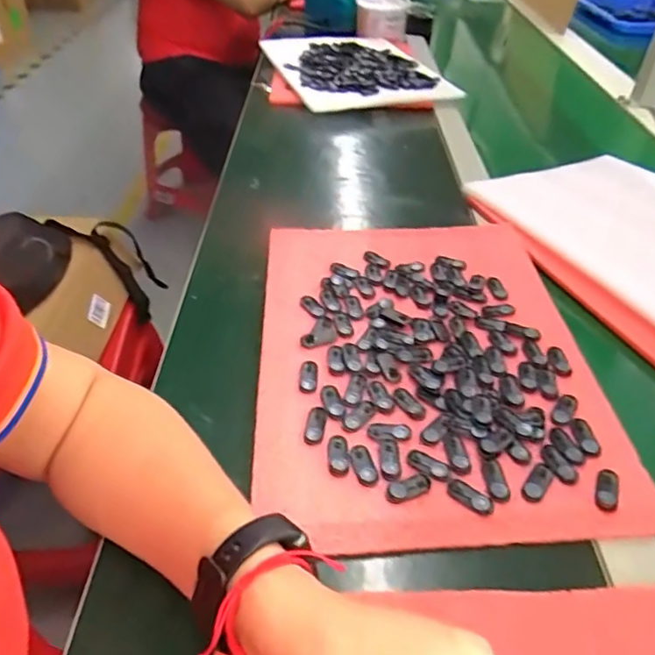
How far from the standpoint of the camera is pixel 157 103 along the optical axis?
5.855 ft

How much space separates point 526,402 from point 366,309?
0.521 feet

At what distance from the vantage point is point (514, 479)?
14.70 inches

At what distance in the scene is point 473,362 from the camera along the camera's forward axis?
44.8 centimetres

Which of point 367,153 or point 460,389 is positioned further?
point 367,153

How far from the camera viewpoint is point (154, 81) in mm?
1733

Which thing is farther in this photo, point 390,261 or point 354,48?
point 354,48

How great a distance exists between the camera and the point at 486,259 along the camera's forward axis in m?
0.552

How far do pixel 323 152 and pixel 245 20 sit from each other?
0.924 meters

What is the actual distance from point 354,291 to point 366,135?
1.305ft

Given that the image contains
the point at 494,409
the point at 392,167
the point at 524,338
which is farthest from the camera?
the point at 392,167

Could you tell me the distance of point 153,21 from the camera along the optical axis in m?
1.554

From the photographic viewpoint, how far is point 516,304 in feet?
1.664

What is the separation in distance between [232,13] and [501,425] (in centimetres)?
149.2

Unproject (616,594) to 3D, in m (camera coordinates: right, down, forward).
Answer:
(0.164, 0.151, 0.317)

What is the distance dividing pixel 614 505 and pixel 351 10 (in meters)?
1.137

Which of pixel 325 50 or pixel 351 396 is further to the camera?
pixel 325 50

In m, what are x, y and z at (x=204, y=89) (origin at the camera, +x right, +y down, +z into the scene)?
(-0.352, -0.685, 1.611)

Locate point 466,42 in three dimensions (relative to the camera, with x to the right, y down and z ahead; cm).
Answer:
(47.5, -97.1, 186.3)

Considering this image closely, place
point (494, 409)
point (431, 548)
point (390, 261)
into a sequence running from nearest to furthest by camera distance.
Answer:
point (431, 548) → point (494, 409) → point (390, 261)

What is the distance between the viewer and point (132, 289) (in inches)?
36.80

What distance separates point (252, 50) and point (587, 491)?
1.494 metres

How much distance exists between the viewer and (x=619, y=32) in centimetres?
135.4
